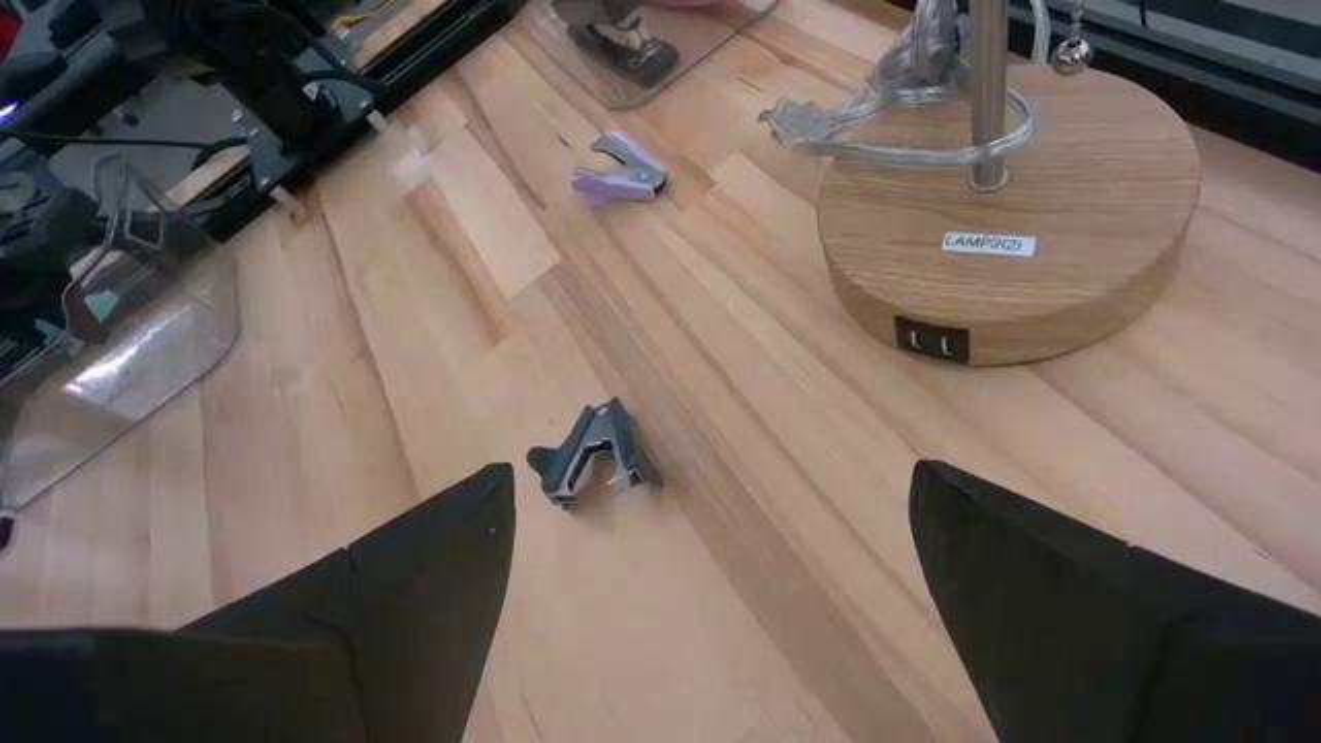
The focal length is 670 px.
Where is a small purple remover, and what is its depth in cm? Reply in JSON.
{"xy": [630, 184], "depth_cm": 39.5}
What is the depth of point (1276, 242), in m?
0.25
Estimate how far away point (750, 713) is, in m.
0.24
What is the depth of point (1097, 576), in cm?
6.7
